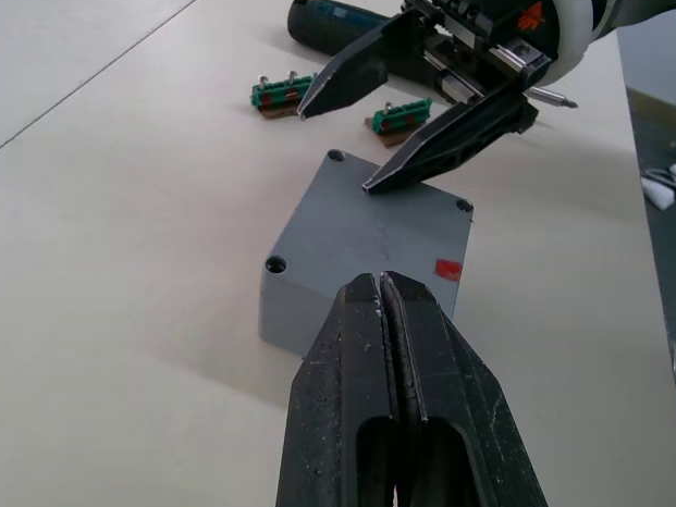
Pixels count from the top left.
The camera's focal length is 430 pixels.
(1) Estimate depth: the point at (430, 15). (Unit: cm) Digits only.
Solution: 19.1
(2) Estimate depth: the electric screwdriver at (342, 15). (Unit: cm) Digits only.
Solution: 32.2
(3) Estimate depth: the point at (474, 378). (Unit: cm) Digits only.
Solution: 6.5
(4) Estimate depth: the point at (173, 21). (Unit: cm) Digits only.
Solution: 33.8
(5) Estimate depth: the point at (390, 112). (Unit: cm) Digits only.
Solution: 29.2
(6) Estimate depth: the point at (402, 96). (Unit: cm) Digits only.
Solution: 33.5
